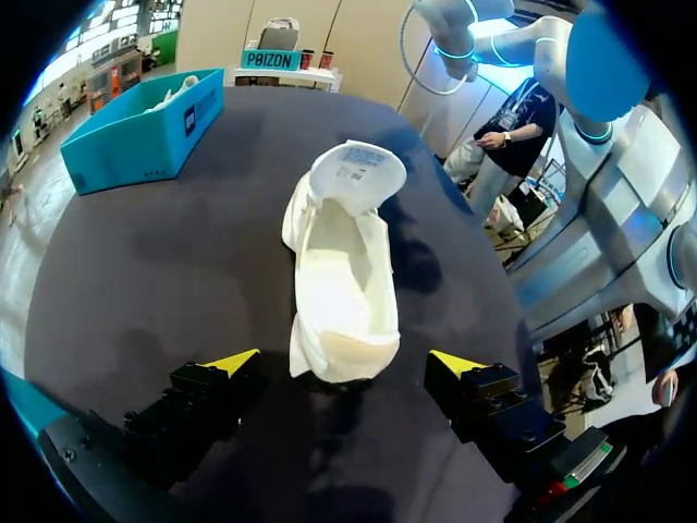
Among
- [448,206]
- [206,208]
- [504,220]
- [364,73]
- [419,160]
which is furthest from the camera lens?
[504,220]

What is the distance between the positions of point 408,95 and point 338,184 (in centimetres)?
214.9

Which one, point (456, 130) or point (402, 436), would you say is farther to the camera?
point (456, 130)

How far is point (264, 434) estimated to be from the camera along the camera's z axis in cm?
17.1

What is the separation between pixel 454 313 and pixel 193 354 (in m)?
0.345

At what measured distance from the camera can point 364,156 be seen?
0.528ft

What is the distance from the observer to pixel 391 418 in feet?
0.694

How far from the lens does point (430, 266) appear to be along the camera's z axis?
348mm

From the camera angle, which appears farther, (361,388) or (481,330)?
(481,330)

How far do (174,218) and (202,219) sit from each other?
49 mm

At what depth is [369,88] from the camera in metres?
1.555

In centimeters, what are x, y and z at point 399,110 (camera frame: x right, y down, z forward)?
(49.5, -146.9, 176.1)

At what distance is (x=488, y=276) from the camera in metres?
0.382

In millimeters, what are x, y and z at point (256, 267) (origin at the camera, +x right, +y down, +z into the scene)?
(-110, 1, 267)

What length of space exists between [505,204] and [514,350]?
224.7cm

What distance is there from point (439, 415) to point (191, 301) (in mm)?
326

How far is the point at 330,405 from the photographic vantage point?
206 millimetres

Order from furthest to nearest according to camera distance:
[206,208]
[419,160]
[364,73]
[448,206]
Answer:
[364,73], [419,160], [448,206], [206,208]

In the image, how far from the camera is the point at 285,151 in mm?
415

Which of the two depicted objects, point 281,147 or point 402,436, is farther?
point 281,147

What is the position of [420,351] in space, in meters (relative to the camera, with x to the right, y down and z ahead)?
(0.094, 0.106, 0.266)

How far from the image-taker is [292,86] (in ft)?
4.227

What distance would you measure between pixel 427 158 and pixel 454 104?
1844 millimetres
